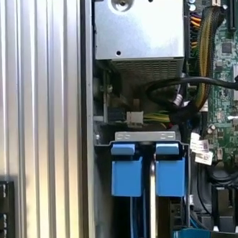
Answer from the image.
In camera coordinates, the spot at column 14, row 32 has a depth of 41 centimetres.
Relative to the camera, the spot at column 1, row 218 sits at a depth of 36 centimetres.
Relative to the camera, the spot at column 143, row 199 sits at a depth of 22 centimetres.
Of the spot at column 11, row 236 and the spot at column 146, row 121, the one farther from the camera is the spot at column 11, row 236.
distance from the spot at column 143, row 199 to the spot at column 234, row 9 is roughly 25 centimetres
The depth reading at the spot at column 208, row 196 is 33 centimetres.
